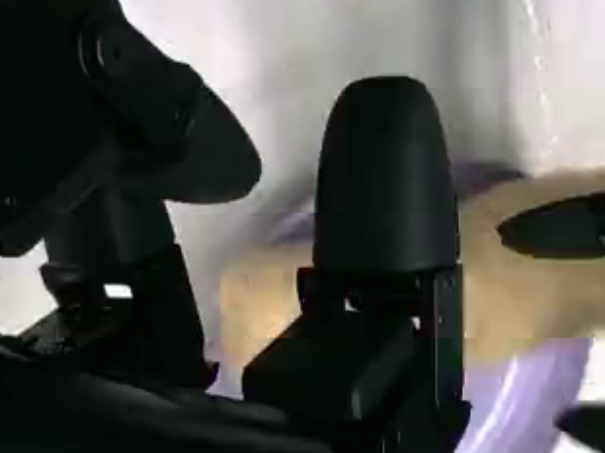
In this photo, of the spot at pixel (x=490, y=387) and the spot at pixel (x=252, y=289), the more distant one is the spot at pixel (x=490, y=387).
The spot at pixel (x=473, y=180) lies at roughly 35.0 centimetres from the camera.
The camera is separated from the spot at pixel (x=114, y=237) by 13.5 centimetres.
The camera's distance to the spot at pixel (x=522, y=420) comes out to 39.6 centimetres.
Measured in 3D, the distance from the spot at pixel (x=280, y=309) to the spot at pixel (x=114, y=237) is 14.5 centimetres.
The spot at pixel (x=564, y=247) lies at roughly 26.6 centimetres from the camera.
The distance from the camera to the spot at pixel (x=280, y=309) is 27.5 centimetres.
A string stretched from the spot at pixel (x=490, y=387) to the spot at pixel (x=522, y=420) would measure 2.7 centimetres.
